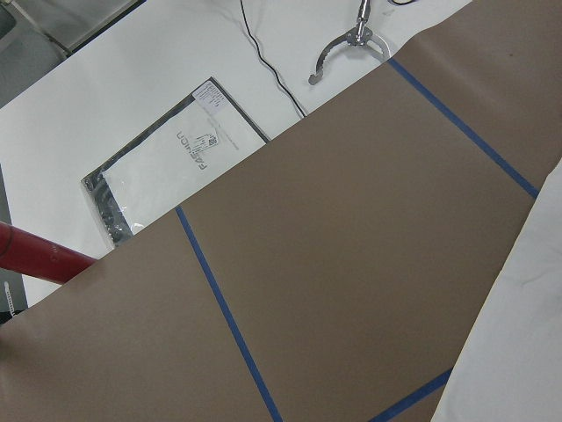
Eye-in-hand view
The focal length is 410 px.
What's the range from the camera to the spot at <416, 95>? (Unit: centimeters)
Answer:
58.6
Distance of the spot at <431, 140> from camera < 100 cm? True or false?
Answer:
True.
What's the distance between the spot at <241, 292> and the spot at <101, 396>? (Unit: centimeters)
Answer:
24.5
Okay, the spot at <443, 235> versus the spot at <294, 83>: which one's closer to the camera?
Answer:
spot at <443, 235>
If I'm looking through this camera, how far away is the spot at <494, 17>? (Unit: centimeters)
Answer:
59.4
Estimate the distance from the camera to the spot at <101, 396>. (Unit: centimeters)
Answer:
56.8
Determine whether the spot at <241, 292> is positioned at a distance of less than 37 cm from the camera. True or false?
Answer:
False.
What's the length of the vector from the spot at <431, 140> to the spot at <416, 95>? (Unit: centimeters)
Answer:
7.8
